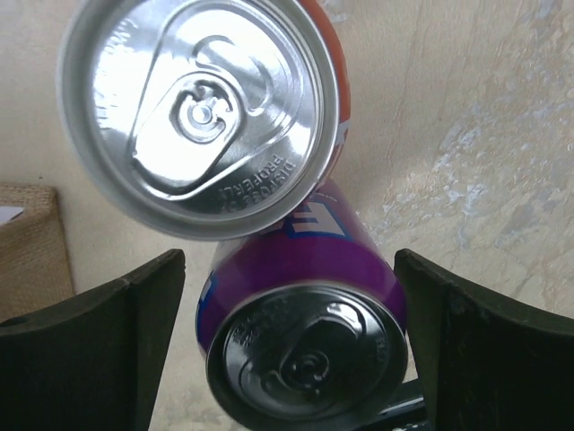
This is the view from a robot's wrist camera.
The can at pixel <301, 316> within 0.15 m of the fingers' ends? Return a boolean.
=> True
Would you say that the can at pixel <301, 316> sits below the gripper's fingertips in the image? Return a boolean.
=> True
